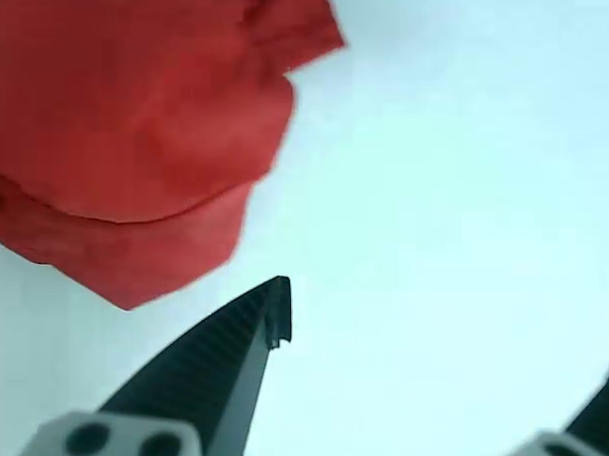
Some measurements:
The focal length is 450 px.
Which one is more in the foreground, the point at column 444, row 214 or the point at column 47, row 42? the point at column 47, row 42
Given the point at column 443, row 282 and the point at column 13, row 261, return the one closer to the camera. the point at column 13, row 261
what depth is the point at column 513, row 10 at 23.2 cm
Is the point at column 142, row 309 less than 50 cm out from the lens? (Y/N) Y
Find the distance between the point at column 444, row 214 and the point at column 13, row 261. 21.9 cm
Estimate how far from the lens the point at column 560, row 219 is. 25.5 cm
